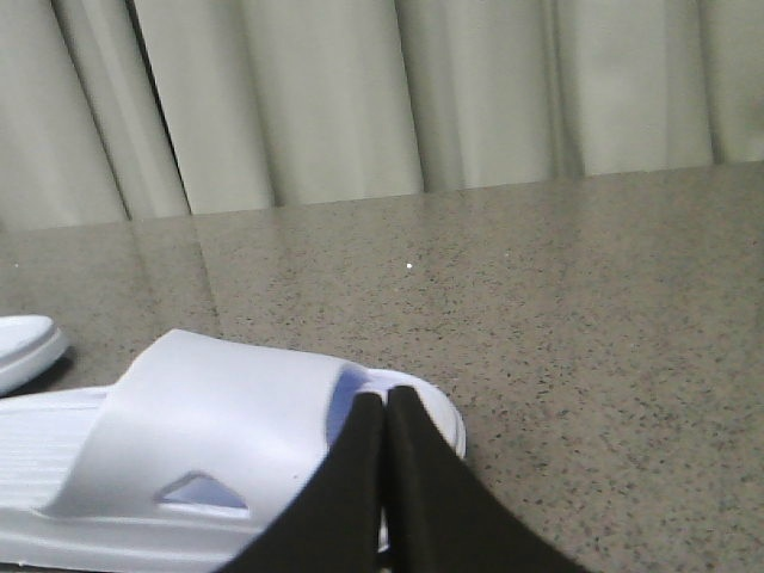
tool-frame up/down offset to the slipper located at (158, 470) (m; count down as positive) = 0.057
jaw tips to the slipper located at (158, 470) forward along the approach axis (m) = 0.061
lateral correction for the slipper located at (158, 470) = left
